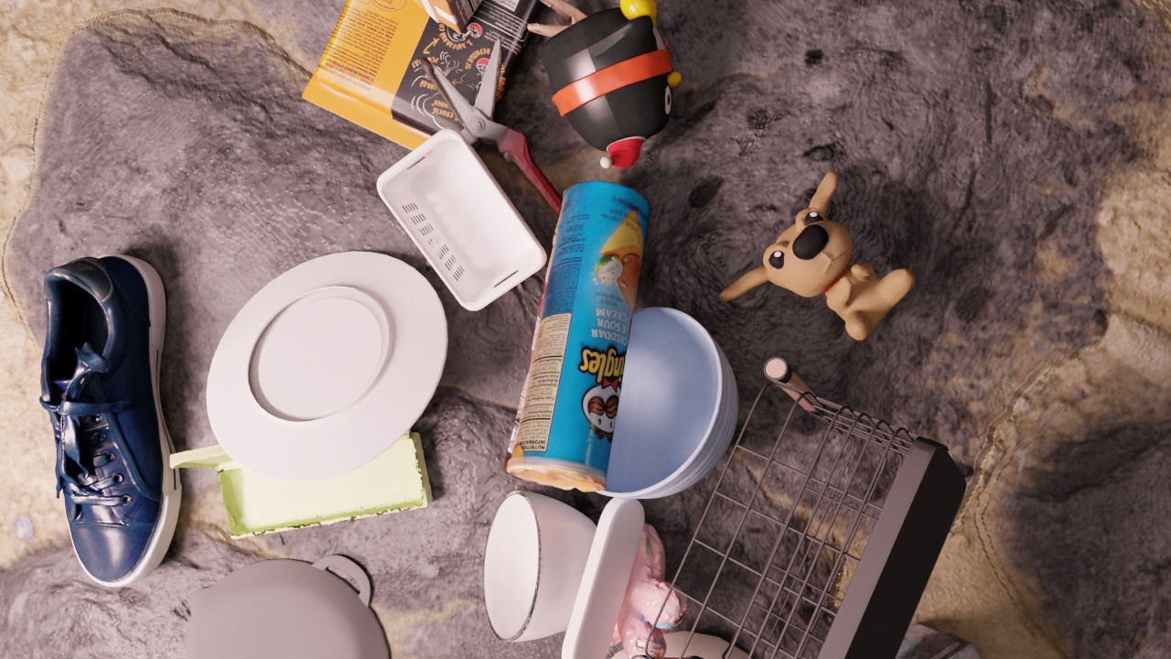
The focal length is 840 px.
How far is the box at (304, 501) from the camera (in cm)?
71.7
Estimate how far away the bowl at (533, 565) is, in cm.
67.0
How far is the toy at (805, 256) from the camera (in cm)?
63.9
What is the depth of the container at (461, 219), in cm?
67.0
